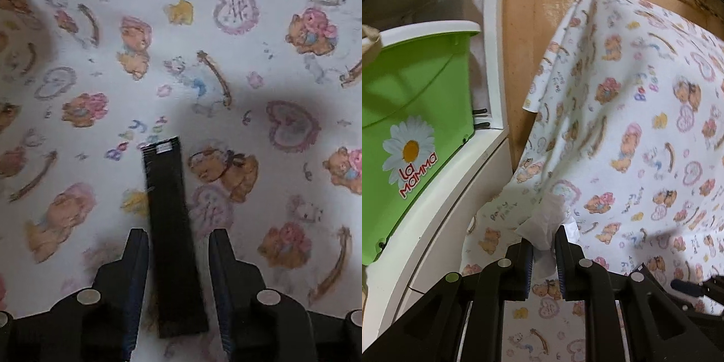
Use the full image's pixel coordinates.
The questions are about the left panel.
From the lens, the teddy-bear cloth @ (331,45) is about 11.8 cm away.
The camera sees pixel (57,3) at a depth of 17.2 cm.
In camera coordinates, pixel (119,355) has a depth of 6.9 cm.
